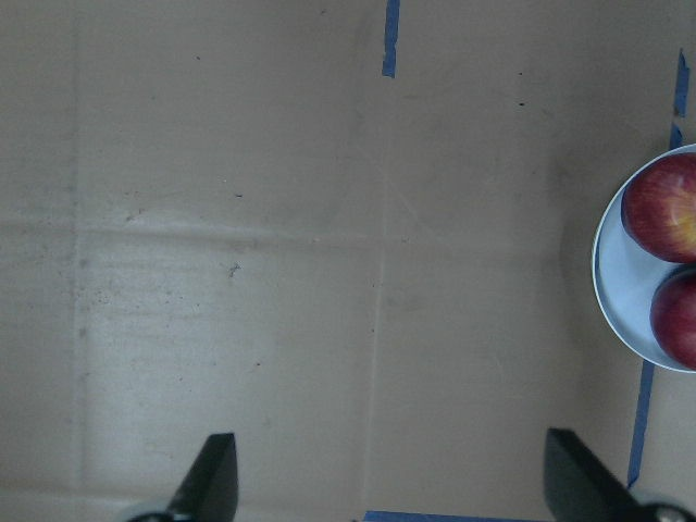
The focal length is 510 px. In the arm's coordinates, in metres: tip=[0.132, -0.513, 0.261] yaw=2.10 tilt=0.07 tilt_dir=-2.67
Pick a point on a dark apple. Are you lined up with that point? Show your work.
Dark apple: at (658, 203)
Where the gripper would land: (366, 322)
Error right in the picture ≈ 0.199 m
Error up in the picture ≈ 0.086 m
Picture right, in the arm's axes = (cos(yaw), sin(yaw)) = (cos(2.10), sin(2.10)) = (-0.505, 0.863)
Picture up, in the arm's axes = (-sin(yaw), cos(yaw)) = (-0.863, -0.505)
Move = error right × picture right + error up × picture up = 0.199 × (-0.505, 0.863) + 0.086 × (-0.863, -0.505) = (-0.175, 0.128) m
New position = tip + move = (0.132, -0.513) + (-0.175, 0.128) = (-0.043, -0.385) m
Length of the move = √((-0.175)² + 0.128²) = 0.217 m
Lined up (within 0.02 m)? 0.217 ≥ 0.02, so no
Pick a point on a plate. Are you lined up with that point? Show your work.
Plate: at (626, 274)
Where the gripper would land: (366, 322)
Error right in the picture ≈ 0.208 m
Error up in the picture ≈ 0.035 m
Picture right, in the arm's axes = (cos(yaw), sin(yaw)) = (cos(2.10), sin(2.10)) = (-0.505, 0.863)
Picture up, in the arm's axes = (-sin(yaw), cos(yaw)) = (-0.863, -0.505)
Move = error right × picture right + error up × picture up = 0.208 × (-0.505, 0.863) + 0.035 × (-0.863, -0.505) = (-0.135, 0.162) m
New position = tip + move = (0.132, -0.513) + (-0.135, 0.162) = (-0.003, -0.351) m
Length of the move = √((-0.135)² + 0.162²) = 0.211 m
Lined up (within 0.02 m)? 0.211 ≥ 0.02, so no
